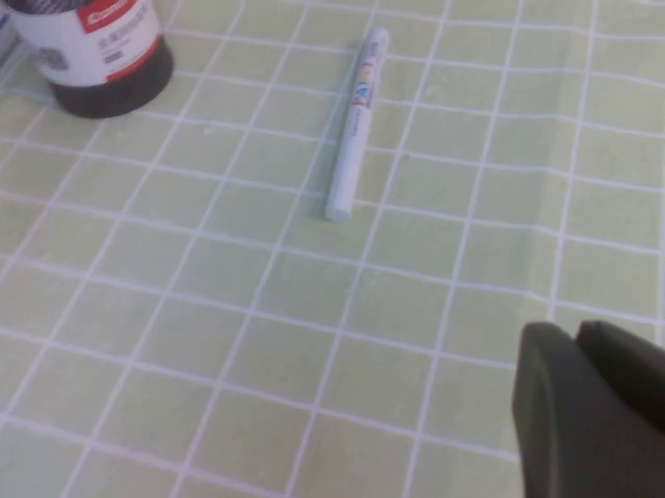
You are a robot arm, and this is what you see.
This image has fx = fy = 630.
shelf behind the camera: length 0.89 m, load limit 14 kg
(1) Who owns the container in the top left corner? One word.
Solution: Unknown
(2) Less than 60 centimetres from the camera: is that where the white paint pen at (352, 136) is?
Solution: Yes
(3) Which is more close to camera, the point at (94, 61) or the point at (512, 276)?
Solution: The point at (512, 276)
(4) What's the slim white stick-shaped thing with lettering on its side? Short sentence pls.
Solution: It looks like a white paint pen.
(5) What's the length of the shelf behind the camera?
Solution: 0.89 m
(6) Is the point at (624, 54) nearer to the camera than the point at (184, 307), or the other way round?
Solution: The point at (184, 307)
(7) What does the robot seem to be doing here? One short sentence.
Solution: It seems to be reaching over a table, perhaps to pick something up.
